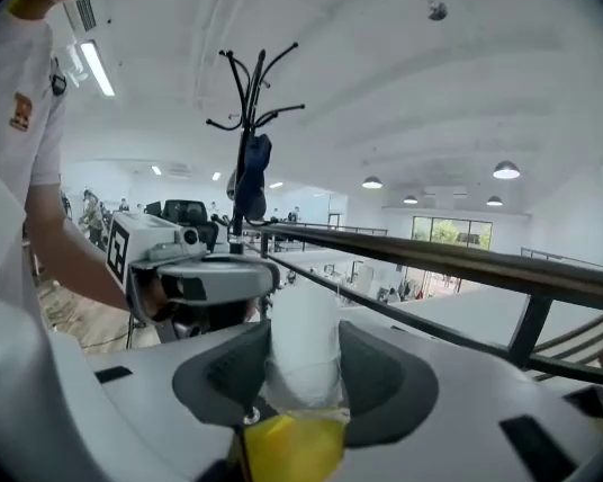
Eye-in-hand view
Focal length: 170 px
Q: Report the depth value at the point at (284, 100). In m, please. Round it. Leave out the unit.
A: 3.4
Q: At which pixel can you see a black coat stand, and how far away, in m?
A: (250, 118), 0.6 m
